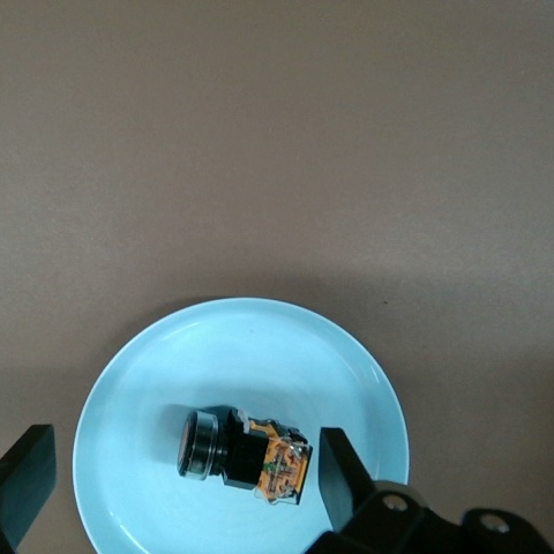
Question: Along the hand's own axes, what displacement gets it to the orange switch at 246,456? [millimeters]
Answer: 27 mm right / 35 mm down / 67 mm forward.

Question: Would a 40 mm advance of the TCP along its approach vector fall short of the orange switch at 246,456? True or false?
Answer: true

